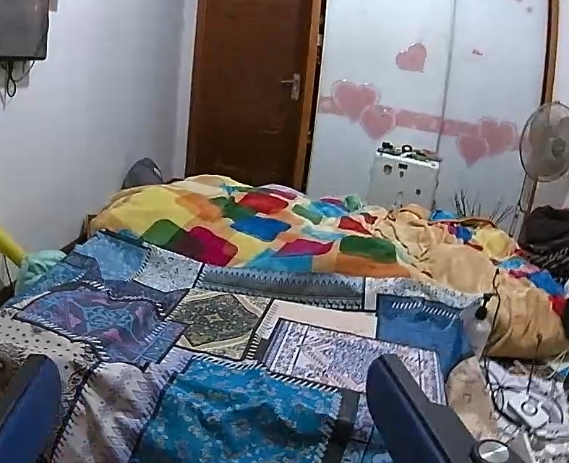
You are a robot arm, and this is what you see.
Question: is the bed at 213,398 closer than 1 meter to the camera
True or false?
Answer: True.

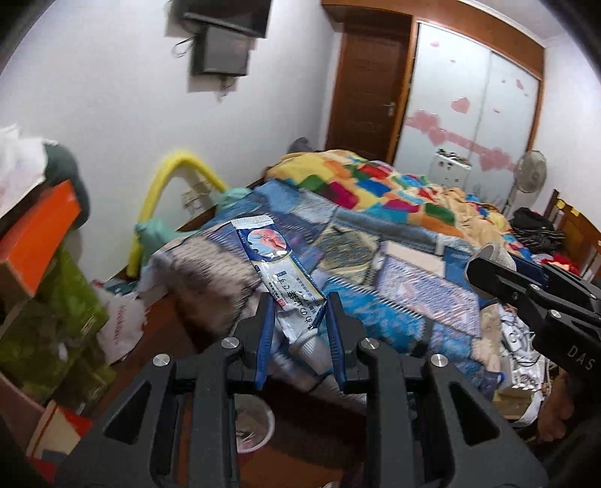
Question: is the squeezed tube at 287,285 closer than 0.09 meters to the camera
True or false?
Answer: False.

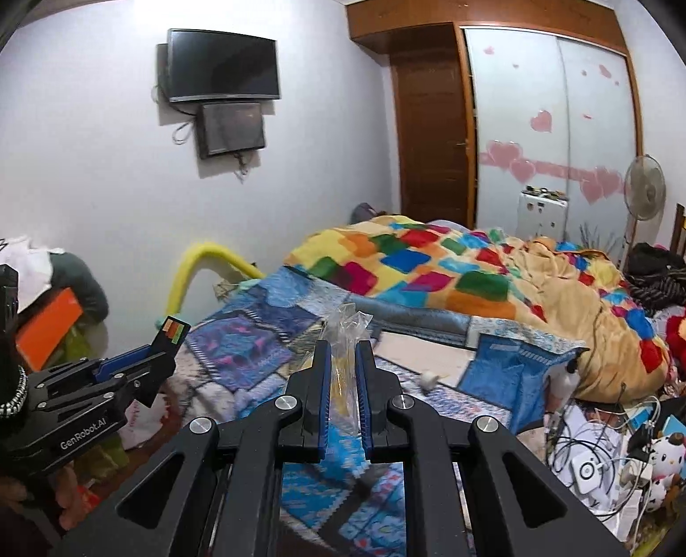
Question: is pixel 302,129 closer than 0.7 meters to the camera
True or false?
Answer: False.

